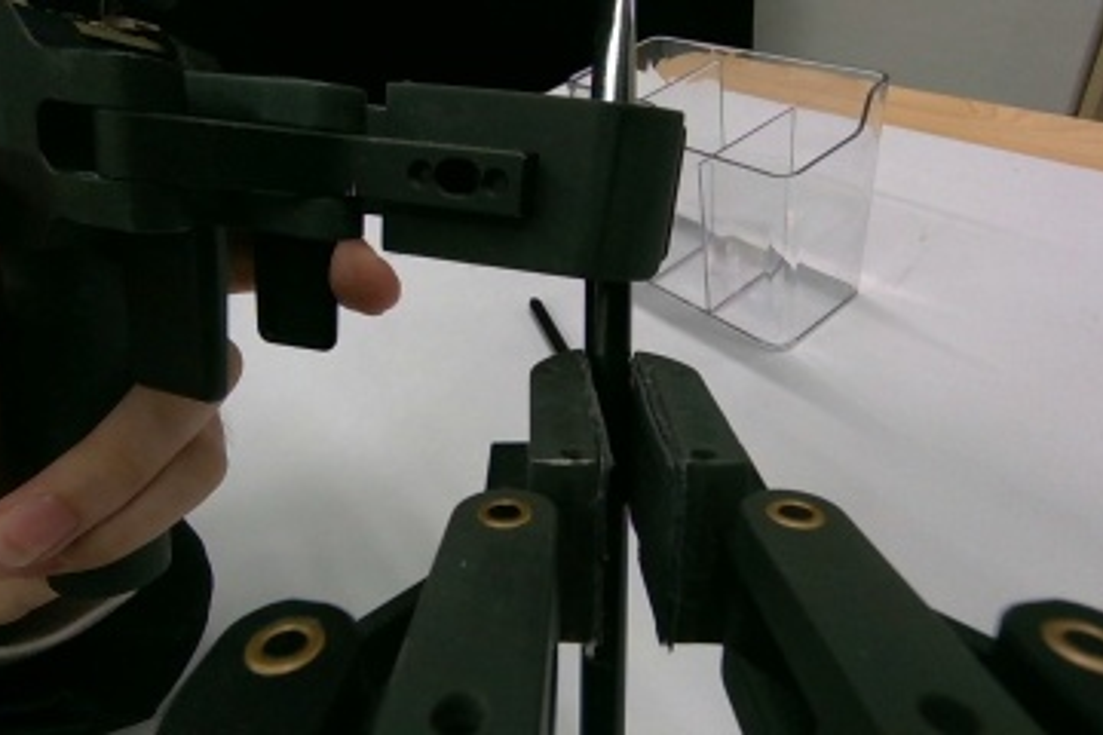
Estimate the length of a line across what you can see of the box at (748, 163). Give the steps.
Actual size ~ 11.8 cm
Opposite edges: (725, 323), (764, 54)
Size in pixels = sqrt((764 - 725)**2 + (323 - 54)**2) = 272 px
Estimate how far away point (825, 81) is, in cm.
26.8
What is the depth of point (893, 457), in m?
0.244
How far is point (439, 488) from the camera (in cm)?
27.8
